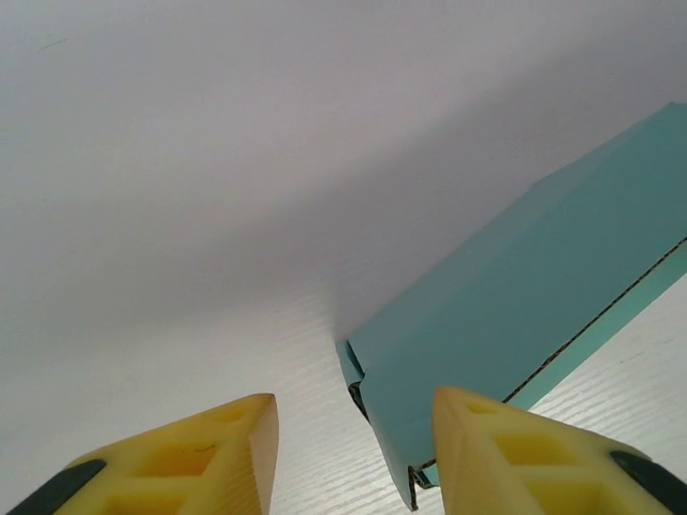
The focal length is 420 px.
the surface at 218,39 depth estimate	24.6cm
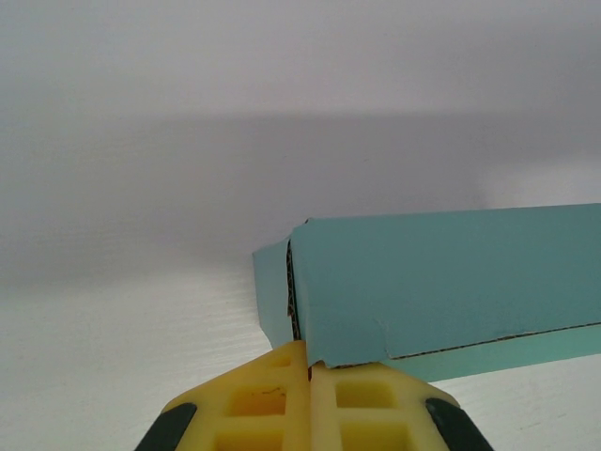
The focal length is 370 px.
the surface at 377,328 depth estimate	8.0cm
